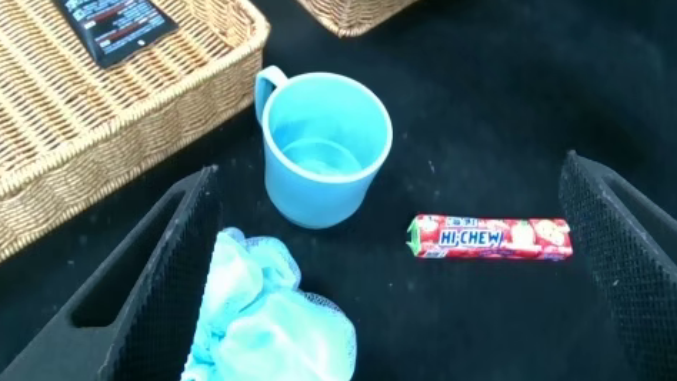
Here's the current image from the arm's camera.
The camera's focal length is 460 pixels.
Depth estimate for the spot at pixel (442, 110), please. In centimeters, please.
~41.8 centimeters
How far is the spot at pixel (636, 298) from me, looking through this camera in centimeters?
~8.8 centimeters
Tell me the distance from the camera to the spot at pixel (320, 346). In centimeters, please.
~22.7 centimeters
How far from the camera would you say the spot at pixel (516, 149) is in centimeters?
~41.0 centimeters
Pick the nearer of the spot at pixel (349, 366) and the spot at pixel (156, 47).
the spot at pixel (349, 366)
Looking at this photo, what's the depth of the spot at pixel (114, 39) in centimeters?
~37.1 centimeters
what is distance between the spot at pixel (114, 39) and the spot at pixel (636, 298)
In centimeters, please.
~39.5 centimeters
